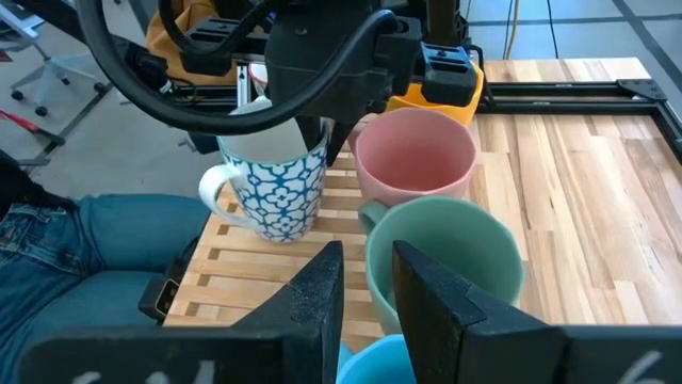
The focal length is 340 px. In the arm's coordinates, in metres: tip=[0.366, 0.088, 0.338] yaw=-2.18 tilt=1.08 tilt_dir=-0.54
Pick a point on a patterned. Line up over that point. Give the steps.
Patterned: at (278, 188)
Where the gripper would land: (377, 338)
Offset right in the image: about -0.066 m
Offset up in the image: about 0.112 m
Image right, in the arm's axes = (cos(yaw), sin(yaw)) = (cos(-2.18), sin(-2.18)) = (-0.572, -0.820)
Image up, in the arm's axes = (-sin(yaw), cos(yaw)) = (0.820, -0.572)
Move = offset right * image right + offset up * image up = -0.066 * (-0.572, -0.820) + 0.112 * (0.820, -0.572) = (0.130, -0.010) m
New position = tip + move = (0.366, 0.088) + (0.130, -0.010) = (0.496, 0.078) m
Length of the move = sqrt(0.130^2 + (-0.010)^2) = 0.130 m
Lined up to begin with (within 0.02 m)? 0.130 >= 0.02, so no
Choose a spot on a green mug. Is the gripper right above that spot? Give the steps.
Green mug: at (445, 225)
Where the gripper would land: (377, 338)
Offset right in the image: about 0.051 m
Offset up in the image: about 0.078 m
Image right, in the arm's axes = (cos(yaw), sin(yaw)) = (cos(-2.18), sin(-2.18)) = (-0.572, -0.820)
Image up, in the arm's axes = (-sin(yaw), cos(yaw)) = (0.820, -0.572)
Move = offset right * image right + offset up * image up = 0.051 * (-0.572, -0.820) + 0.078 * (0.820, -0.572) = (0.035, -0.086) m
New position = tip + move = (0.366, 0.088) + (0.035, -0.086) = (0.401, 0.002) m
Length of the move = sqrt(0.035^2 + (-0.086)^2) = 0.093 m
Lined up (within 0.02 m)? 0.093 >= 0.02, so no
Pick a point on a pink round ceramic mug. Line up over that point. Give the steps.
Pink round ceramic mug: at (412, 147)
Where the gripper would land: (377, 338)
Offset right in the image: about 0.040 m
Offset up in the image: about 0.166 m
Image right, in the arm's axes = (cos(yaw), sin(yaw)) = (cos(-2.18), sin(-2.18)) = (-0.572, -0.820)
Image up, in the arm's axes = (-sin(yaw), cos(yaw)) = (0.820, -0.572)
Move = offset right * image right + offset up * image up = 0.040 * (-0.572, -0.820) + 0.166 * (0.820, -0.572) = (0.113, -0.128) m
New position = tip + move = (0.366, 0.088) + (0.113, -0.128) = (0.479, -0.040) m
Length of the move = sqrt(0.113^2 + (-0.128)^2) = 0.171 m
Lined up to begin with (within 0.02 m)? 0.171 >= 0.02, so no
